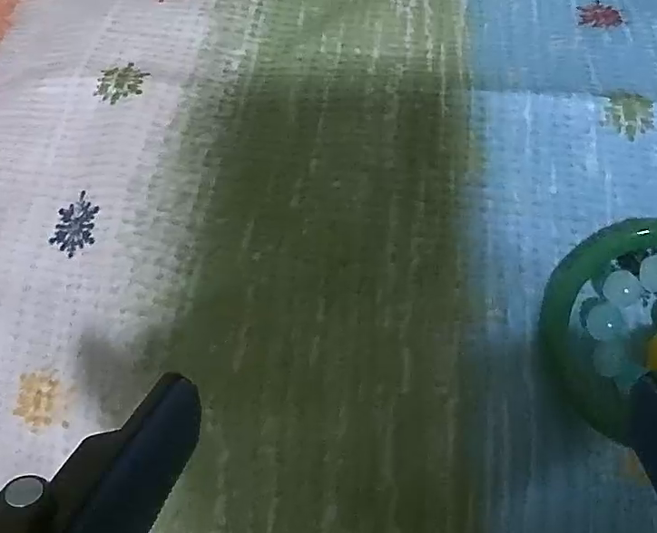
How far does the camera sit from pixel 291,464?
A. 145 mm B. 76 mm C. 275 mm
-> A
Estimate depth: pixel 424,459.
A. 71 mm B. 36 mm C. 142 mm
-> C
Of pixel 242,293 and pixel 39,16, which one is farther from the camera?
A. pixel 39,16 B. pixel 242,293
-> A
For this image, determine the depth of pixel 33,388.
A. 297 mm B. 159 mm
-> B
